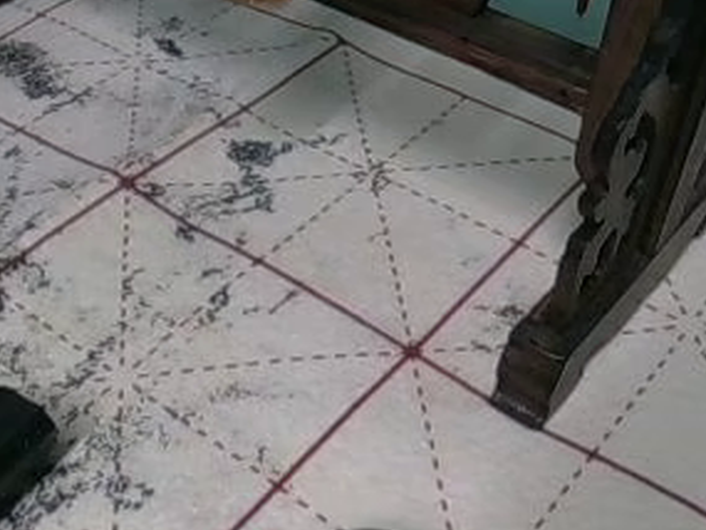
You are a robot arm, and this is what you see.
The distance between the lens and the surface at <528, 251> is 264 mm.
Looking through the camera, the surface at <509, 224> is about 272 mm away.
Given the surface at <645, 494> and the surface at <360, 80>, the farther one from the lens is the surface at <360, 80>.
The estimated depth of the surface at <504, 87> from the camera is 320 mm.
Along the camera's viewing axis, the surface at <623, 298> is 227 mm out.
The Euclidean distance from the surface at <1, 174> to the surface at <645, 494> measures 199 mm.
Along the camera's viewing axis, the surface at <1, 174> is 286 mm out.
